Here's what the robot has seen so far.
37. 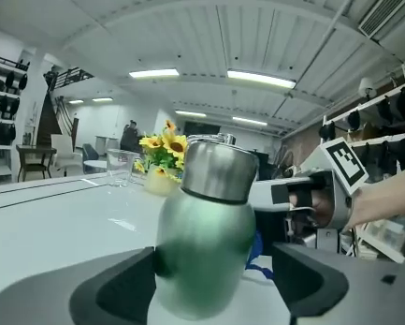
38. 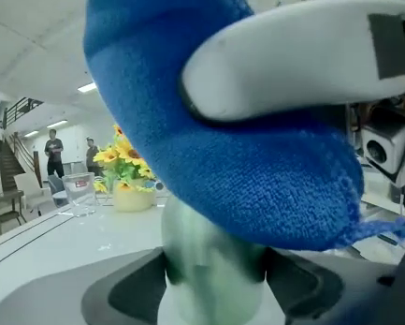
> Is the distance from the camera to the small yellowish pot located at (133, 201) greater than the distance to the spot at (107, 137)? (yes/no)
No.
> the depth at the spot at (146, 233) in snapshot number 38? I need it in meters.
0.22m.
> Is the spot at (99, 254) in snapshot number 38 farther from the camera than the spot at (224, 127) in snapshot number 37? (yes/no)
No.
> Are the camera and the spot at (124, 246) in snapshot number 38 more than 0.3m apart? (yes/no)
No.
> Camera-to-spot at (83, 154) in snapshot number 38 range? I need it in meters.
4.14m.
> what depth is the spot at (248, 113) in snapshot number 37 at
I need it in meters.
4.79m.
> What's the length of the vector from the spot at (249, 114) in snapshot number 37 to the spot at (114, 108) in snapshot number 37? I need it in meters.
4.97m.
